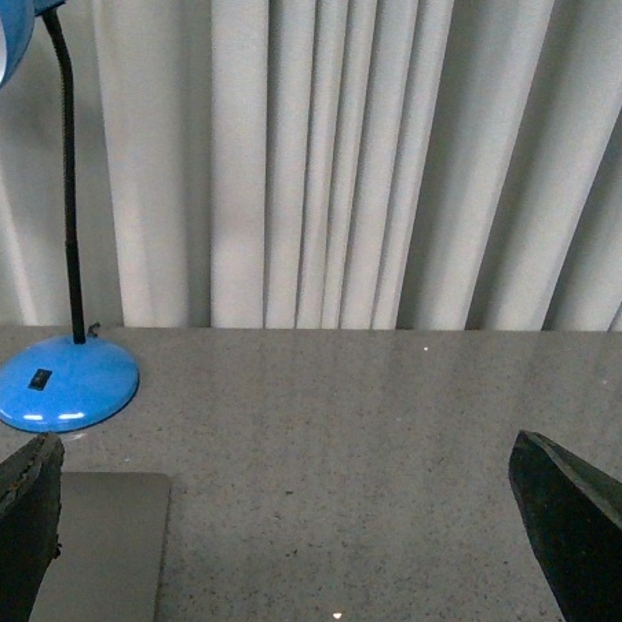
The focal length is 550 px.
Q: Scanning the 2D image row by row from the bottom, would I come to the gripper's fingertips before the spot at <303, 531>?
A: No.
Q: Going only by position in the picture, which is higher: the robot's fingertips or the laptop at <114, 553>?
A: The robot's fingertips.
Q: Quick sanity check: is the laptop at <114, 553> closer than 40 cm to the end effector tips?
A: Yes.
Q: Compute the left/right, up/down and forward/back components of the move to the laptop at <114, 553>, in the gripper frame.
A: Left: 8.6 cm, down: 24.3 cm, forward: 16.2 cm.
